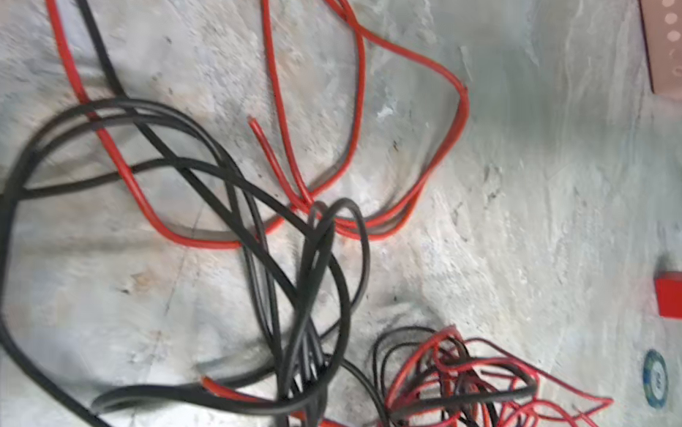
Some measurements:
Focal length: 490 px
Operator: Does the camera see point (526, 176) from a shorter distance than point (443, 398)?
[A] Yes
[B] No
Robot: [B] No
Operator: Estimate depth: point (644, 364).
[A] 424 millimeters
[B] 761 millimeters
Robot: [A] 424 millimeters
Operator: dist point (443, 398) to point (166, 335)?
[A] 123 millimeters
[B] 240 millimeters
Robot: [A] 123 millimeters
